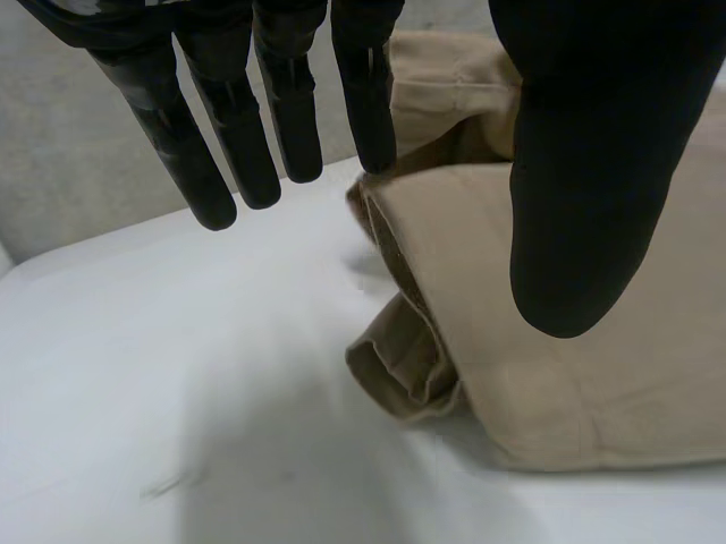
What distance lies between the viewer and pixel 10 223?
0.622 meters

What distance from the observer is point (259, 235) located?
1.570 feet

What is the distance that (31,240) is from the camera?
63.7cm

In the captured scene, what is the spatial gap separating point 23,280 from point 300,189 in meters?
0.360

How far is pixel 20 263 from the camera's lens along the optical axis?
632 mm

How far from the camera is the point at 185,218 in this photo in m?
0.627

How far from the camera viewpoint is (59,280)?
49.9 cm

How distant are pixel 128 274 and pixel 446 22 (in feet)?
1.996

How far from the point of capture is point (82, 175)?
0.629m

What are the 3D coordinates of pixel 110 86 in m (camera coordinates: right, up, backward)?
(-0.345, 0.258, -0.601)

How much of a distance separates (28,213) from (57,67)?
0.205m

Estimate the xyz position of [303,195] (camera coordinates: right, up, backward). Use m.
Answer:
(-0.080, 0.107, -0.591)

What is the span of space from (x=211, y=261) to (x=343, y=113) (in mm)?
386

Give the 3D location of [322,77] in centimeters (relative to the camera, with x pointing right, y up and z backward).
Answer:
(-6.4, 30.5, -68.2)

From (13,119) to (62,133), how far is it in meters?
0.056

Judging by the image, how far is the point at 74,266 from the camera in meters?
0.532

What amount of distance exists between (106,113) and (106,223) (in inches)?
6.20

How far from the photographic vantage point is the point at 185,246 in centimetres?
49.8
